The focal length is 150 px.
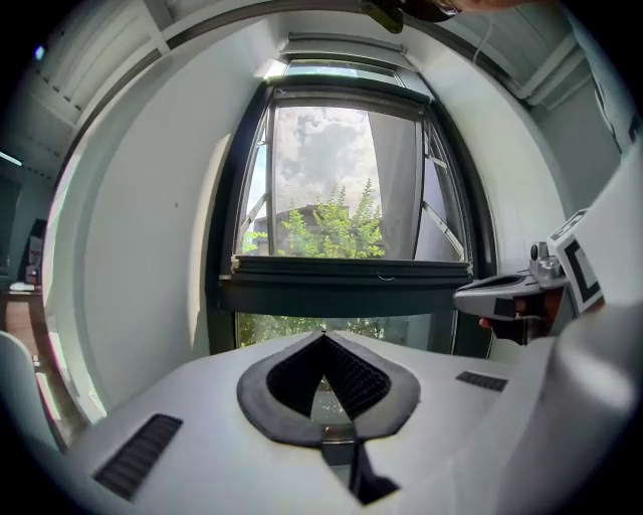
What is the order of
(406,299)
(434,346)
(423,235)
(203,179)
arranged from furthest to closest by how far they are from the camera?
(423,235) > (434,346) > (406,299) > (203,179)

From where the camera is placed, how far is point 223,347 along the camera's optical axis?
1.071 ft

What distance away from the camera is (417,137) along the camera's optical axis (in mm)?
528

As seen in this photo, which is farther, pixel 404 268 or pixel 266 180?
pixel 266 180

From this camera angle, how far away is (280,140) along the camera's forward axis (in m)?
0.546

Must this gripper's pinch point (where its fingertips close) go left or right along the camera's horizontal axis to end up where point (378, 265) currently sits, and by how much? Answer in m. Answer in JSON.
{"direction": "right", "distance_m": 0.120}

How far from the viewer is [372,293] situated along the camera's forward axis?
335 millimetres

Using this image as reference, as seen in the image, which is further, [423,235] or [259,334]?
[423,235]

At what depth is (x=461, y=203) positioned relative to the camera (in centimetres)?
37.2

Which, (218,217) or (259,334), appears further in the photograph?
(259,334)

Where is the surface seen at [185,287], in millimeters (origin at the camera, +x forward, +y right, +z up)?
(223, -254, -56)

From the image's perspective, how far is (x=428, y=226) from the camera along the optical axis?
1.940ft

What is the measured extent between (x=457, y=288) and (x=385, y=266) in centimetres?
24.1

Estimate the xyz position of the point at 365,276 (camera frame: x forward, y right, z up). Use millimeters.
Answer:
(336, 95, -43)

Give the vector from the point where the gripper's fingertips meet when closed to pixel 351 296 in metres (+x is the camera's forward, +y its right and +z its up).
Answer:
(0.224, 0.056, -0.035)

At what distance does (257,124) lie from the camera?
36.5cm

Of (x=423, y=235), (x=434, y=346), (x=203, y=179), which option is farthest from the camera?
(x=423, y=235)

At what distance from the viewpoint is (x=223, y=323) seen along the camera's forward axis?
1.120 ft

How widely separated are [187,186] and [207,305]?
0.249m

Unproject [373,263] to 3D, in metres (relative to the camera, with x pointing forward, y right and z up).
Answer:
(0.342, 0.116, -0.014)

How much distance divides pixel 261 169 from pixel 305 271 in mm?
456

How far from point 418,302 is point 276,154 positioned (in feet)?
2.418

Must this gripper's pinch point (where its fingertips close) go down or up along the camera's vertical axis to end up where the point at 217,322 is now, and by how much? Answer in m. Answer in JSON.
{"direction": "down", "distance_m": 0.108}

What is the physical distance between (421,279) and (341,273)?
0.670 feet

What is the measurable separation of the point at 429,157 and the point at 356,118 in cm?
36.6

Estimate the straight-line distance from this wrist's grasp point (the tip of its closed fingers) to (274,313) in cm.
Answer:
25.9

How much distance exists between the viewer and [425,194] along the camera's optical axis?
0.581 meters
